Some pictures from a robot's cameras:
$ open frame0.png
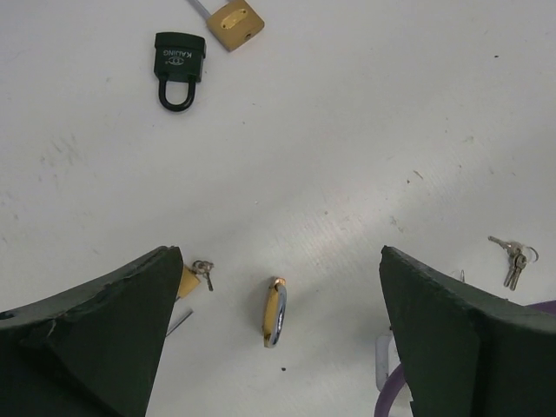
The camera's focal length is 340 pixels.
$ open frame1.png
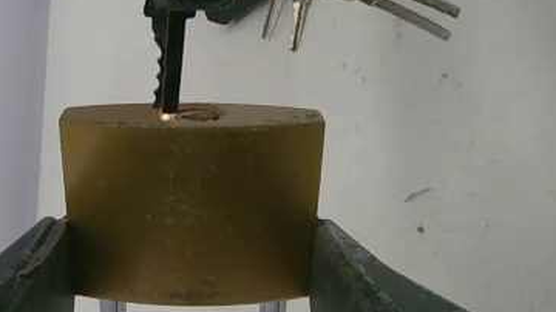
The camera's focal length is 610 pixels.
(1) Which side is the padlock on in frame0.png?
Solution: left
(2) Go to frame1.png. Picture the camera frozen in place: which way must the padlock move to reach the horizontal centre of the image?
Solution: right
